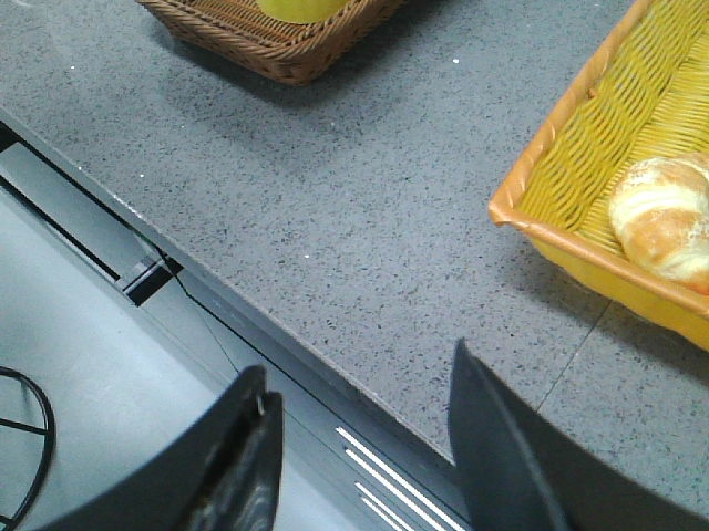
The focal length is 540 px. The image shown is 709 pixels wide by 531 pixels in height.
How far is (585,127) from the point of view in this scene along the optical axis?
14.16 inches

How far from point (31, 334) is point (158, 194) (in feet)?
3.812

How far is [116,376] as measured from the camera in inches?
50.31

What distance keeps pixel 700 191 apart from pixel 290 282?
25.0 centimetres

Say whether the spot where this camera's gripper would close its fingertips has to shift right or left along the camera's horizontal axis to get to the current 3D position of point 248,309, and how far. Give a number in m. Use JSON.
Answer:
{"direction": "left", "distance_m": 0.072}

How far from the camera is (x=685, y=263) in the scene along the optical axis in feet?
0.974

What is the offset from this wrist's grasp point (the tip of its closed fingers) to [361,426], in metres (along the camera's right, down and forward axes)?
(0.004, 0.090, 0.266)

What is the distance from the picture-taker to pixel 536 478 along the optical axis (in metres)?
0.070

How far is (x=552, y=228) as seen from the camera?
277mm

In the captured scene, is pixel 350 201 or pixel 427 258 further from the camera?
pixel 350 201

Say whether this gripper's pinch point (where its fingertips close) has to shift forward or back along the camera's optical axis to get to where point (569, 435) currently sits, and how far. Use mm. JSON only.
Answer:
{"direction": "forward", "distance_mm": 182}

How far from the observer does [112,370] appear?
1.289 m

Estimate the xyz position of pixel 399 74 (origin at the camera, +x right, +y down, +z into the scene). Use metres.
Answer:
(0.043, -0.159, 0.488)

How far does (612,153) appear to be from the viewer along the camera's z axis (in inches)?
15.11

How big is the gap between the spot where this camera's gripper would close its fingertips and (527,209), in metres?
0.222

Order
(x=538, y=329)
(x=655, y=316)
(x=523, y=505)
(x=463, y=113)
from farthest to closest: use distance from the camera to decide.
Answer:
1. (x=463, y=113)
2. (x=538, y=329)
3. (x=655, y=316)
4. (x=523, y=505)

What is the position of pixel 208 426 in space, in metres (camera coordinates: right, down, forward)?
(-0.023, 0.028, 0.087)

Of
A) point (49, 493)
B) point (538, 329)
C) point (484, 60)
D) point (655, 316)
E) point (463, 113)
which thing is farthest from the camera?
point (49, 493)

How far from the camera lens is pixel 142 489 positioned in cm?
7.1

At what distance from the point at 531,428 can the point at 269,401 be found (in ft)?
0.153

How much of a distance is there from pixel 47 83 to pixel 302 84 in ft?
0.824

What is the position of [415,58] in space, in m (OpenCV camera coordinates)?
(0.059, -0.178, 0.500)

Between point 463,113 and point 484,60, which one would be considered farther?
point 484,60

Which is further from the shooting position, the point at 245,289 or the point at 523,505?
the point at 245,289

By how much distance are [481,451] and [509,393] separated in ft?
0.038

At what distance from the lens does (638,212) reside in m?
0.313

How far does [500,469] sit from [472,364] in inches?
1.13
